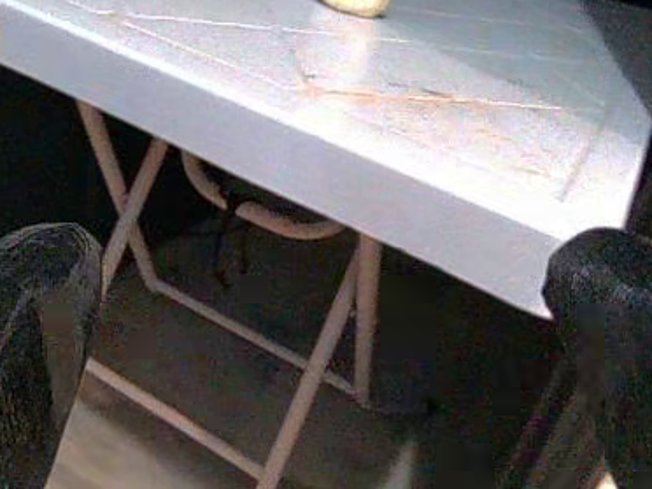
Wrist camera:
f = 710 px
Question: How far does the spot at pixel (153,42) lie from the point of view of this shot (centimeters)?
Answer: 38.5 centimeters.

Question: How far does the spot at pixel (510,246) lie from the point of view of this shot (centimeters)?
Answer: 30.9 centimeters.

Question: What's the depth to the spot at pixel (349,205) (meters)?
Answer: 0.338 meters.

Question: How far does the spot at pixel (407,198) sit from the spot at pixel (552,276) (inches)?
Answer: 8.7 inches.

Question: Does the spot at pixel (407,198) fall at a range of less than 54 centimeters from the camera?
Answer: Yes.

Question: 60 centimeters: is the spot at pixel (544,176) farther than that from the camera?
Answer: No.

